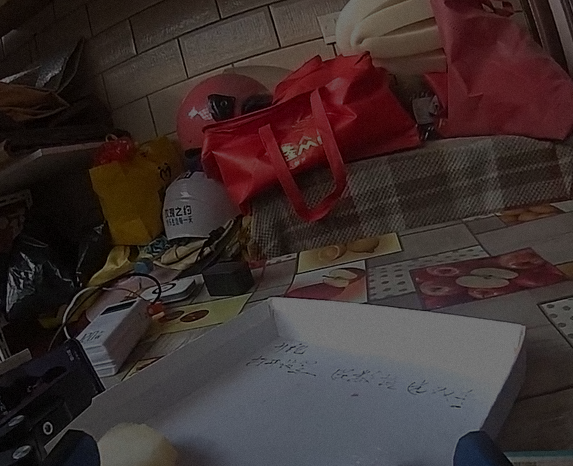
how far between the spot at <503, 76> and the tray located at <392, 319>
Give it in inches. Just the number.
23.1

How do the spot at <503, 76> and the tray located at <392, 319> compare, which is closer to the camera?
tray located at <392, 319>

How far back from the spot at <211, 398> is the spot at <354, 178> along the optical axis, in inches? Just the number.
18.2

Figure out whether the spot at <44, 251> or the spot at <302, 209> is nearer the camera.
spot at <302, 209>

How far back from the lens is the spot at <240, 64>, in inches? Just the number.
44.1

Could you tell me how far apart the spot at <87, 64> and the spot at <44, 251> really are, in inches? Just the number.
24.8

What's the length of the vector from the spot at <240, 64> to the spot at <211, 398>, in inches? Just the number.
39.5

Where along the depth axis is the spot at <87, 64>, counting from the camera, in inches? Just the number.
47.2

